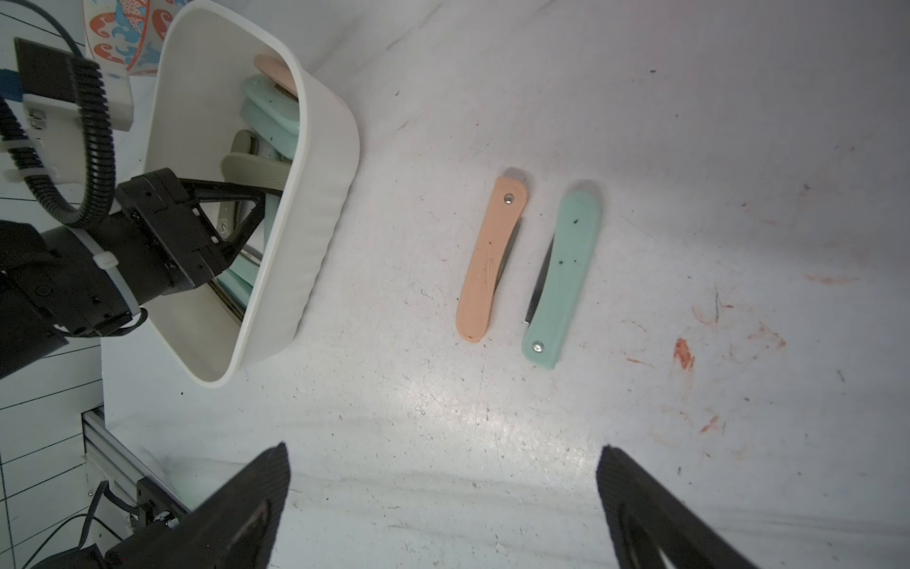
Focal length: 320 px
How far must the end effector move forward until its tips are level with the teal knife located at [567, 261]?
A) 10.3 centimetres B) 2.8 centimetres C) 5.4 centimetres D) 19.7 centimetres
A) 10.3 centimetres
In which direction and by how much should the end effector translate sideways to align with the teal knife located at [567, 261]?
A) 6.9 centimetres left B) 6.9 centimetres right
B) 6.9 centimetres right
